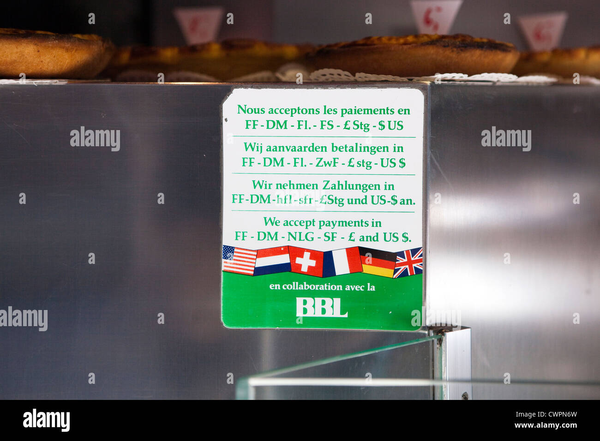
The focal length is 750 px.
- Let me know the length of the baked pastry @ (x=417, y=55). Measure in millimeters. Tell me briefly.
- A ruler laid along the baked pastry @ (x=417, y=55) would read about 160 mm.
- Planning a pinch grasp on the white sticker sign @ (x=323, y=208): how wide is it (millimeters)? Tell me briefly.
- Edge to edge, the white sticker sign @ (x=323, y=208) spans 144 mm.
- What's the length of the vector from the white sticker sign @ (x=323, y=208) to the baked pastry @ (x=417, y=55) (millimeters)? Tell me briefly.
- The distance of the white sticker sign @ (x=323, y=208) from the baked pastry @ (x=417, y=55) is about 139 mm.
